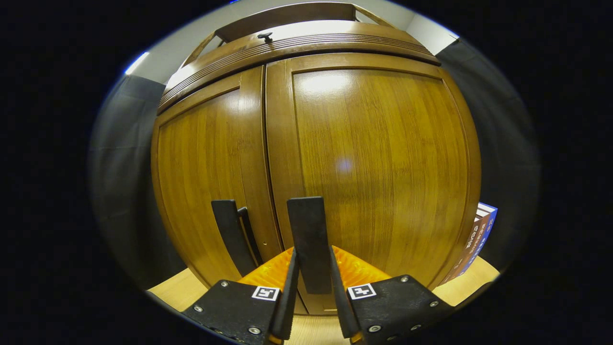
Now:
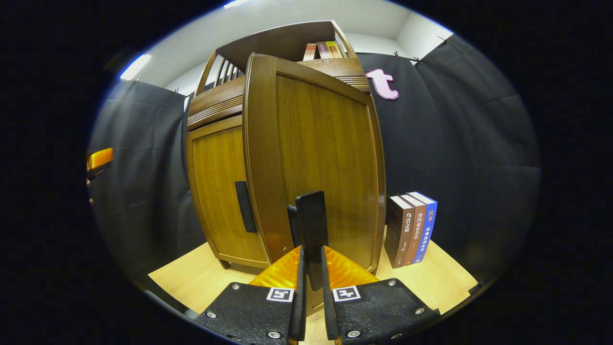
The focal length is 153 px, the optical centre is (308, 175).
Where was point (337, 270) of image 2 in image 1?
on the gripper
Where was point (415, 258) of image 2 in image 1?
[461, 271]
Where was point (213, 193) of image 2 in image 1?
[187, 216]
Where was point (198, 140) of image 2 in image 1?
[166, 125]
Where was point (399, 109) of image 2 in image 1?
hidden
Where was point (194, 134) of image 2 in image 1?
[163, 117]
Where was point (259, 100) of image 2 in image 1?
moved
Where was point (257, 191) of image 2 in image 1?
moved
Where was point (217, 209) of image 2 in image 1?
[197, 240]
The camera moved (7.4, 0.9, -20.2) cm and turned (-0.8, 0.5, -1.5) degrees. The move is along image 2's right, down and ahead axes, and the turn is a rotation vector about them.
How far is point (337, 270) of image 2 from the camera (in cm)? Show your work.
Match in image 1: it moves with the camera, so can't triangulate
Estimated depth ≈ 9.6 cm
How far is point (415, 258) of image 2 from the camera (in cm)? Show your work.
Match in image 1: (461, 271)
Lens distortion: too large to triangulate
Estimated depth ≈ 37.8 cm
